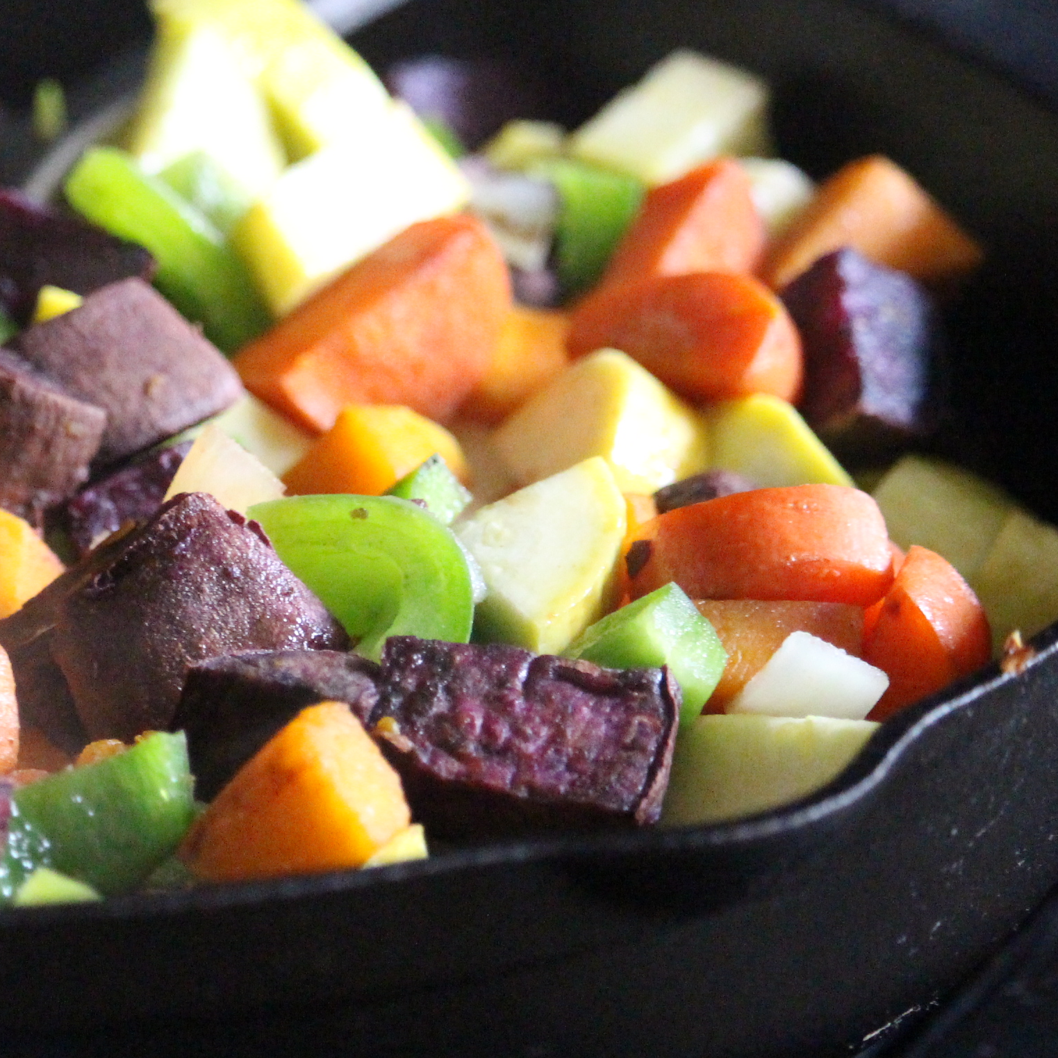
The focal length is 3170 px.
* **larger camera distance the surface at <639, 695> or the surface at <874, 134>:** the surface at <874, 134>
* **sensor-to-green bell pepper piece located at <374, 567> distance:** 343 mm
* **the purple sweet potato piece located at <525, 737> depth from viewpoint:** 306 mm
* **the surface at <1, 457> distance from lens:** 357 mm
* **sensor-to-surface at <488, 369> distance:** 402 mm
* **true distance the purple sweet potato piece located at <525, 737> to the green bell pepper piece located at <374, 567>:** 41 mm
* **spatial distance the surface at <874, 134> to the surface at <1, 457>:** 161 mm
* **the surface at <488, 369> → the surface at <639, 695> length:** 99 mm
